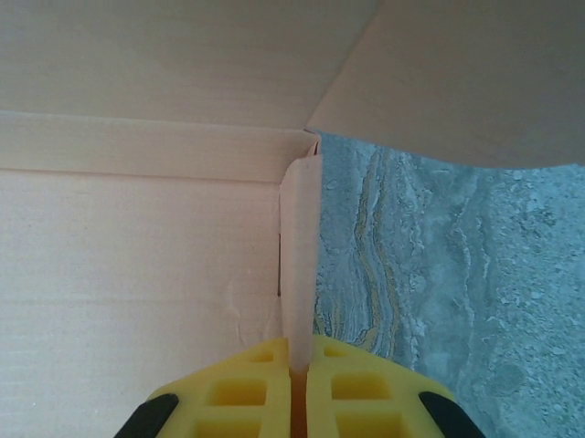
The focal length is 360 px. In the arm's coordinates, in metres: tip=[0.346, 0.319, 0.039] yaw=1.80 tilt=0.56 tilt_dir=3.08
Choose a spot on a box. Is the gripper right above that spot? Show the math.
Box: pixel (161, 160)
Where the gripper would land: (285, 336)
Gap right in the image: about -0.037 m
Gap up in the image: about 0.054 m
Image right, in the arm's axes = (cos(yaw), sin(yaw)) = (cos(1.80), sin(1.80)) = (-0.227, 0.974)
Image up, in the arm's axes = (-sin(yaw), cos(yaw)) = (-0.974, -0.227)
Move = gap right * image right + gap up * image up = -0.037 * (-0.227, 0.974) + 0.054 * (-0.974, -0.227) = (-0.044, -0.048) m
New position = tip + move = (0.346, 0.319) + (-0.044, -0.048) = (0.302, 0.271) m
Length of the move = sqrt((-0.044)^2 + (-0.048)^2) = 0.065 m
Lined up (within 0.02 m)? 0.065 >= 0.02, so no
